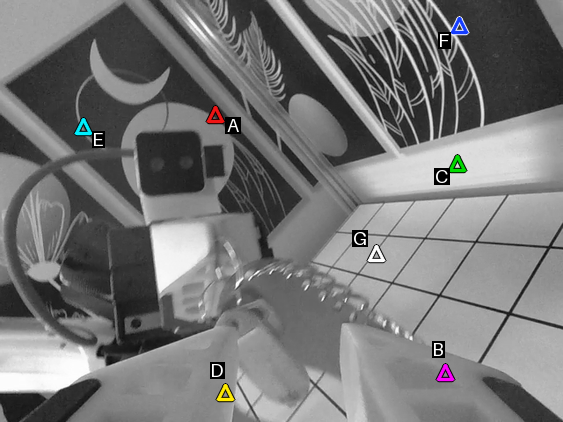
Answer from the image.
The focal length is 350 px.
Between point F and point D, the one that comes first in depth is point D.
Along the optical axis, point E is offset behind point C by 0.146 metres.
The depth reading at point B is 0.065 metres.
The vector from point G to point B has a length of 0.624 metres.
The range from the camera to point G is 0.669 metres.
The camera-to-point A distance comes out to 0.837 metres.
